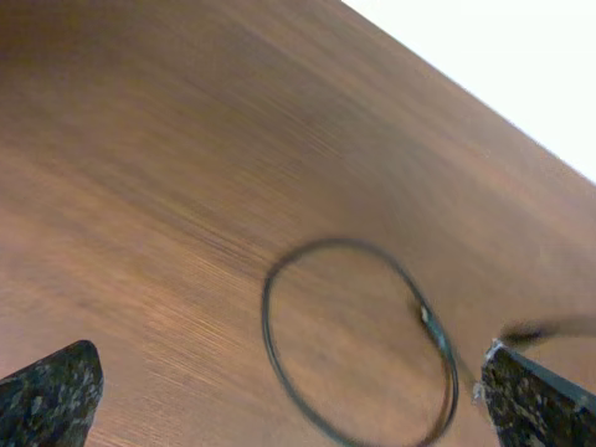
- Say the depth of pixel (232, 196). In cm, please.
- approx. 41.5 centimeters
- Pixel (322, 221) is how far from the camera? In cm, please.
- approx. 44.4 centimeters
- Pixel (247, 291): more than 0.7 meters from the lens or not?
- no
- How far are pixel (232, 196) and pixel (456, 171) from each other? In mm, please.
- approx. 315 millimeters
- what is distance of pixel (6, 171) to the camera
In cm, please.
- approx. 34.6 centimeters
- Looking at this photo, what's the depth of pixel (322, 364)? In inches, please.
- approx. 15.4 inches
